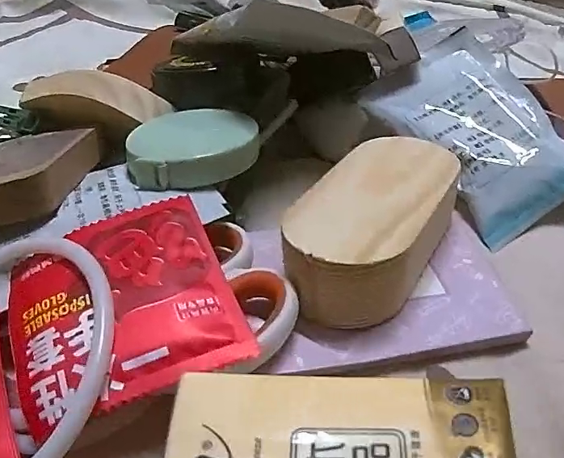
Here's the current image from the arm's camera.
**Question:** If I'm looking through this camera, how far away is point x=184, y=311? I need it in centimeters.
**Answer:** 12.1

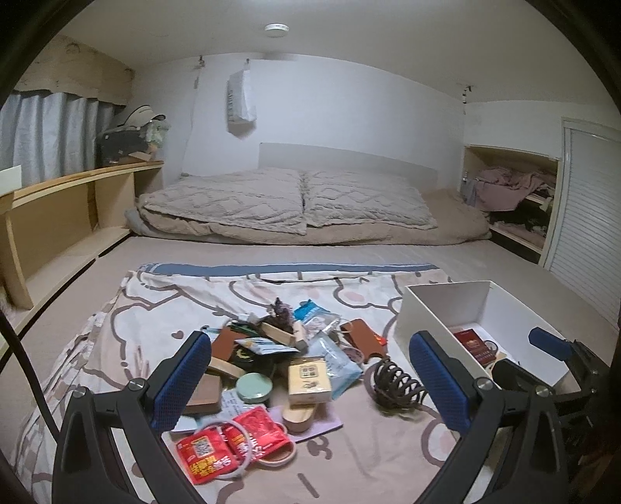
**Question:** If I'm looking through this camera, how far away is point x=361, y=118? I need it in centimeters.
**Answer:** 116.3

